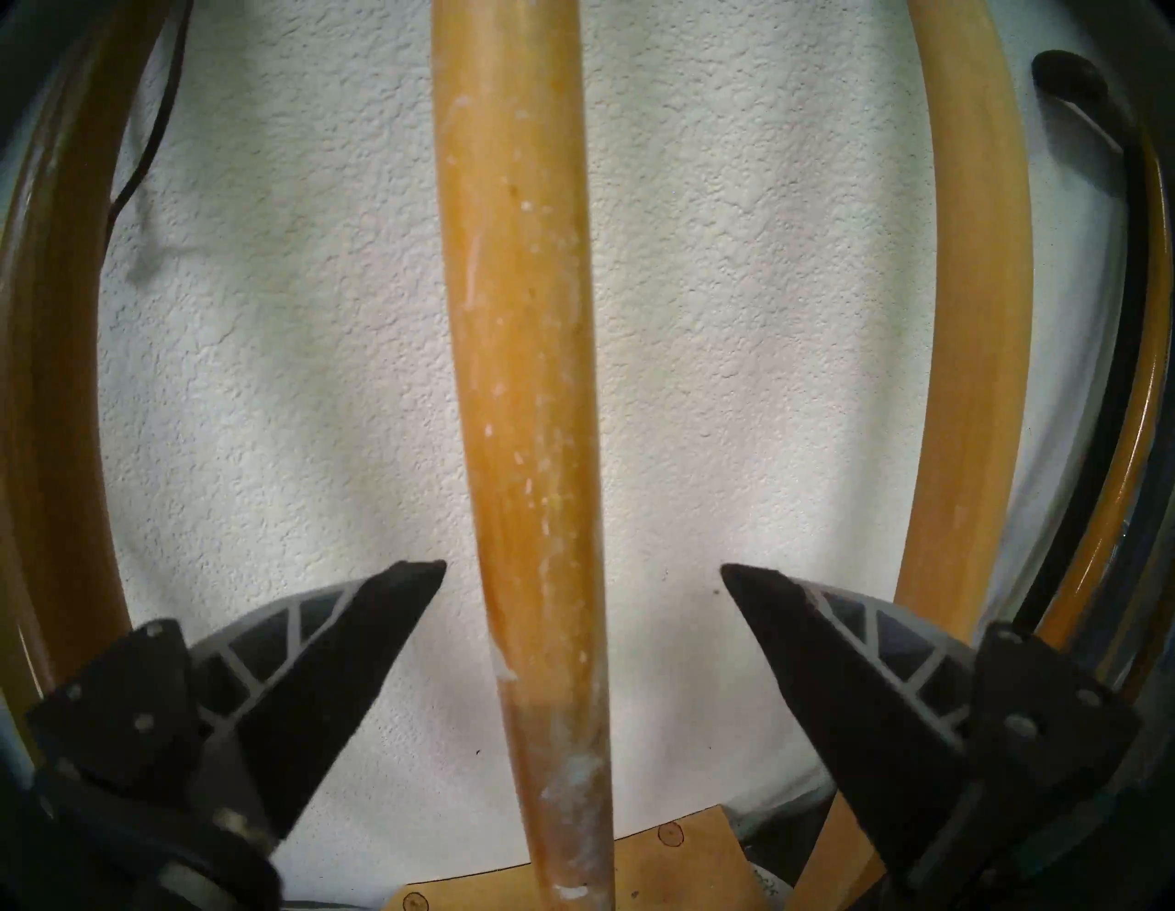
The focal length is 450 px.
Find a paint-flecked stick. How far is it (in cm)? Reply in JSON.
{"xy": [520, 382], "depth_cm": 5.9}
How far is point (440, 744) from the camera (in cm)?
25.6
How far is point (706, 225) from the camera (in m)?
0.163
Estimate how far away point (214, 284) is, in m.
0.125
